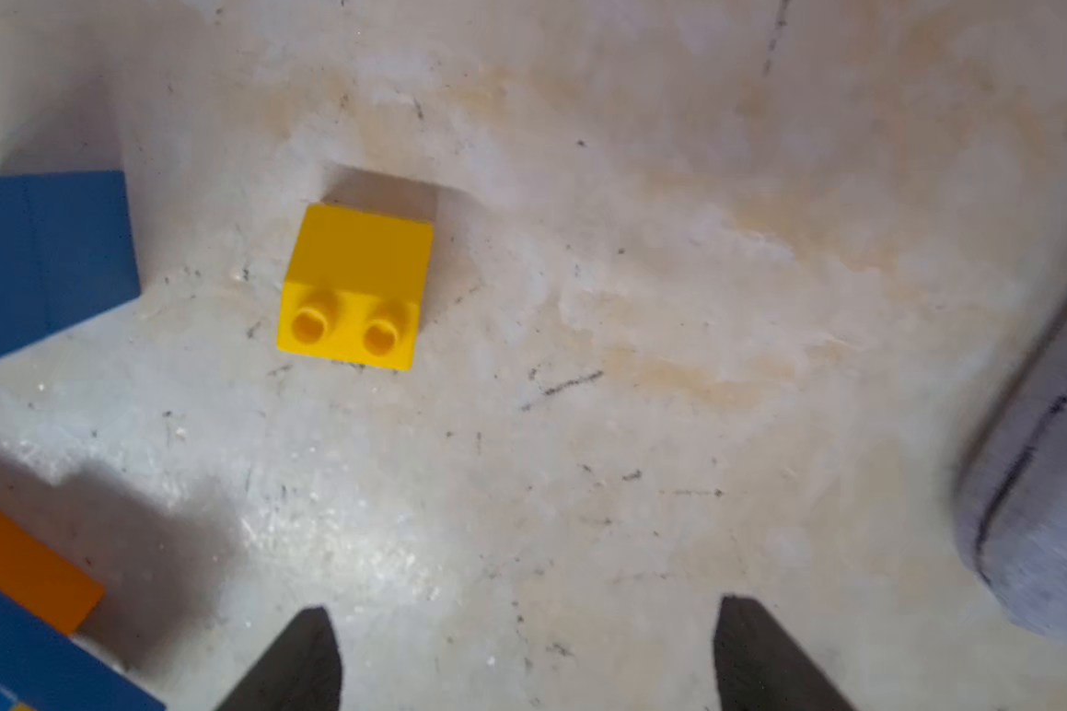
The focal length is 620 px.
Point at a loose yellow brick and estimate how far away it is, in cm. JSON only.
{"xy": [355, 284], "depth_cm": 14.6}
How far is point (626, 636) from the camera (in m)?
0.204
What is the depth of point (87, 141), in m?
0.160
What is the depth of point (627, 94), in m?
0.172
